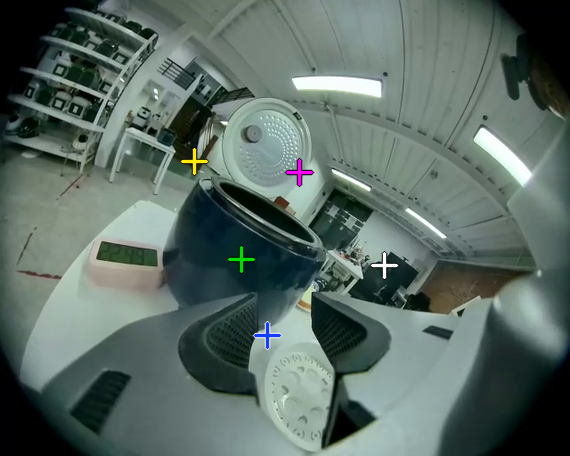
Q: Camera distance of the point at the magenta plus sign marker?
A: 408 millimeters from the camera.
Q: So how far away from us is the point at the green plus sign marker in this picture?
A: The point at the green plus sign marker sits about 131 millimeters away.
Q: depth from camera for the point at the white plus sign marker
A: The depth is 2130 millimeters.
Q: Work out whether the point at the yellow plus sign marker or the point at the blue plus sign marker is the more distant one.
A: It would be the point at the yellow plus sign marker.
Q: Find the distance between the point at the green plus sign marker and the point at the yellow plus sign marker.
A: About 4951 millimeters apart.
